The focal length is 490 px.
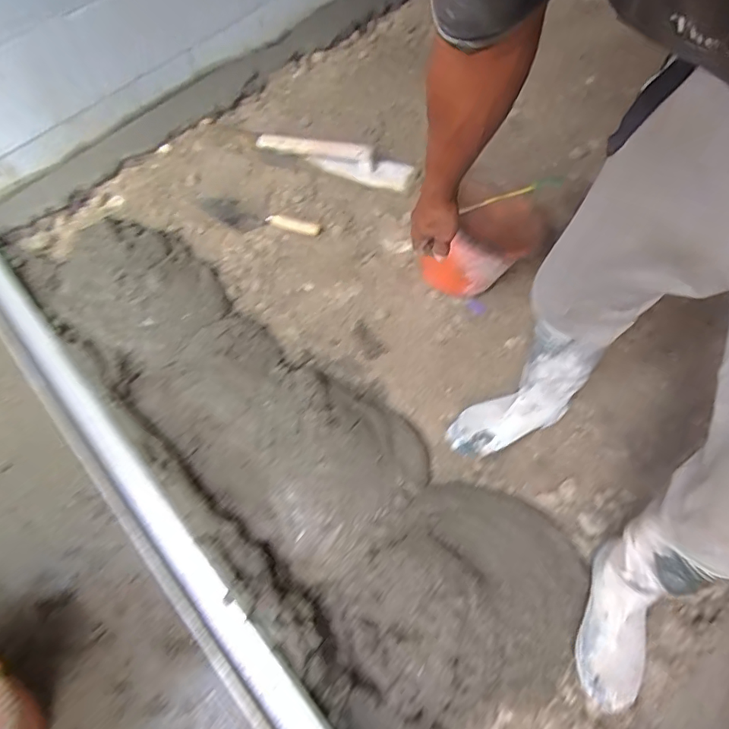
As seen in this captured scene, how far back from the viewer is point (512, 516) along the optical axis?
926mm

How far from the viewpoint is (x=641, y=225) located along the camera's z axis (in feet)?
1.757

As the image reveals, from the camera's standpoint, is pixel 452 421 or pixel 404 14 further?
pixel 404 14

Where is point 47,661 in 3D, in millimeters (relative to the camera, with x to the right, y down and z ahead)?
(-503, 471, 779)

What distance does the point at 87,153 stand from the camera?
1339mm

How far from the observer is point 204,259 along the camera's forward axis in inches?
48.37

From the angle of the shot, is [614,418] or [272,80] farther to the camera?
[272,80]

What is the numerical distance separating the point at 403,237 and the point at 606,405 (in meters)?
0.634

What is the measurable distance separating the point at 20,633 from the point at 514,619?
2.668 ft

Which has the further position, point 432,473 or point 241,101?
point 241,101

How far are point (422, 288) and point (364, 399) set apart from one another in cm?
34.5

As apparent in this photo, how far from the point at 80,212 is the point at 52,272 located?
0.208 meters

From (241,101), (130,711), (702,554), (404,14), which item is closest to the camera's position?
(702,554)

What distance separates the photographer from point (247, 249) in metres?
1.271

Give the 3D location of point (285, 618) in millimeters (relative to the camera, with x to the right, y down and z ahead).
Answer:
(-129, 413, 798)

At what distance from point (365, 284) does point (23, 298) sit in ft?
2.540

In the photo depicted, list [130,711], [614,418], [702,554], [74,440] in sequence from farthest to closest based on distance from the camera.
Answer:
[614,418] > [74,440] > [130,711] > [702,554]

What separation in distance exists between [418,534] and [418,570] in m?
0.065

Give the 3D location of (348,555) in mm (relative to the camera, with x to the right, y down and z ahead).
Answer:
(-28, 340, 873)

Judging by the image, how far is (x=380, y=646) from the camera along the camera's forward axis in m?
0.789

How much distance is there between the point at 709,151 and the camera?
451 mm

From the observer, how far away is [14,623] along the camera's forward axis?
814mm

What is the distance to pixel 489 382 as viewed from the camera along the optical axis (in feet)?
3.581
